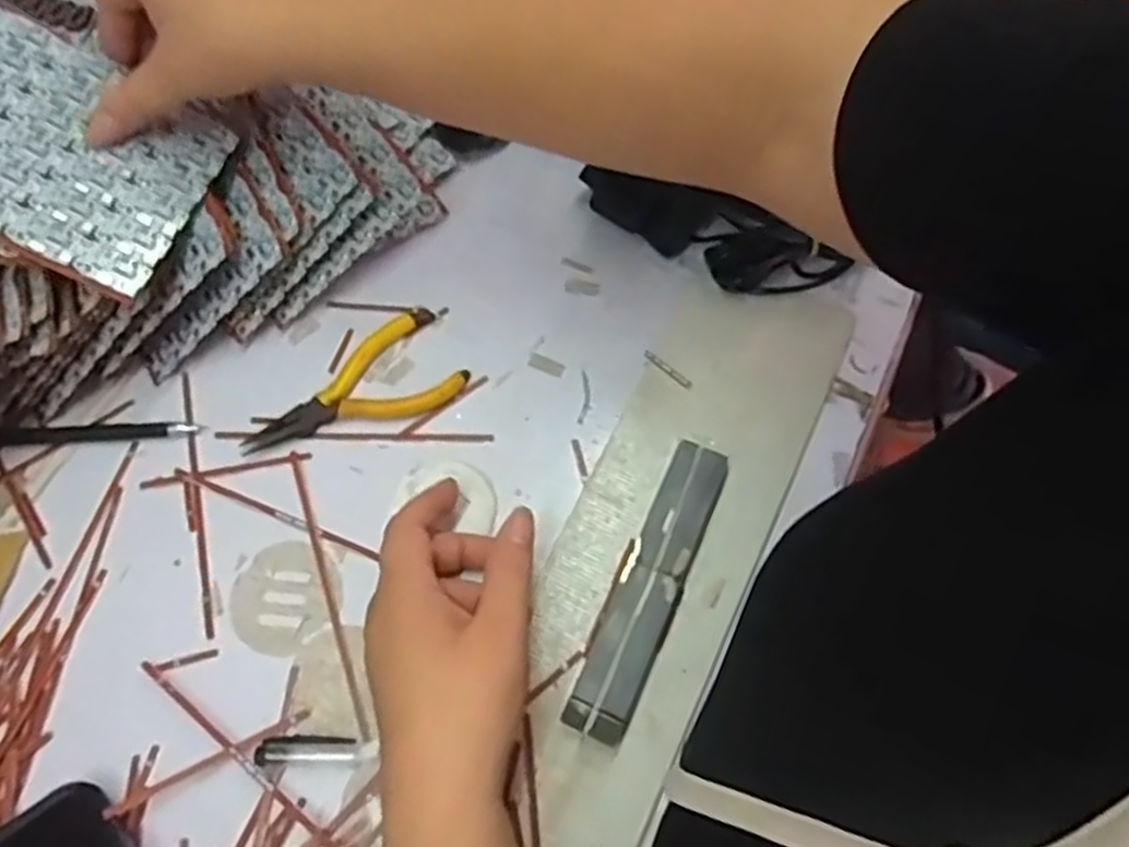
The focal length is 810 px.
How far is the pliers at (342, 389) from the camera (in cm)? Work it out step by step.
Opposite edges: (242, 441), (432, 321)
Real size across the view: about 11.9 cm
Apparent size = sqrt((432 - 242)^2 + (441 - 321)^2) = 225 px
Depth = focal length * real size / apparent size = 810 * 11.9 / 225 = 42.8 cm
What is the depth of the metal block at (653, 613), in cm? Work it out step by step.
Opposite edges: (708, 448), (586, 736)
Real size across the view: about 14.4 cm
Apparent size = sqrt((708 - 586)^2 + (736 - 448)^2) = 313 px
Depth = focal length * real size / apparent size = 810 * 14.4 / 313 = 37.3 cm
